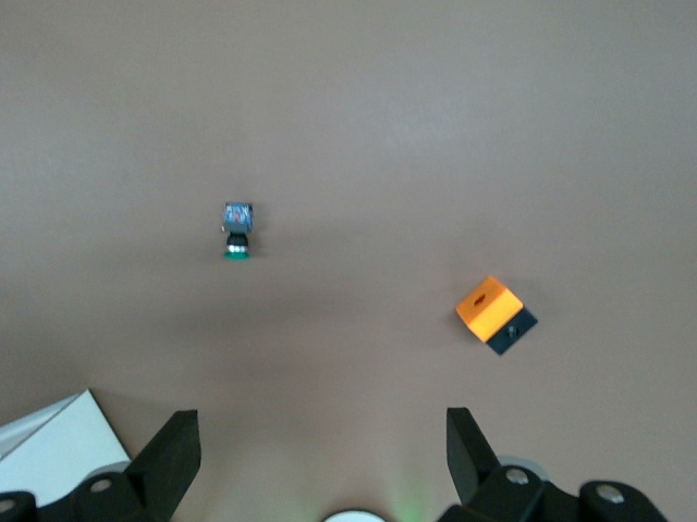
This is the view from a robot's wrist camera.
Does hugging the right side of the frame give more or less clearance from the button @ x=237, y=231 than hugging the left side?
more
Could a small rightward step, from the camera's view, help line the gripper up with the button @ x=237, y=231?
no
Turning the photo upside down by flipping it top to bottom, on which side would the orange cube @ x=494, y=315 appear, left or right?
right
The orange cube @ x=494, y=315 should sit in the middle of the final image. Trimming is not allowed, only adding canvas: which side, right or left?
right
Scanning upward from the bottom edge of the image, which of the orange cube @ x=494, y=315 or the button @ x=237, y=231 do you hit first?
the orange cube
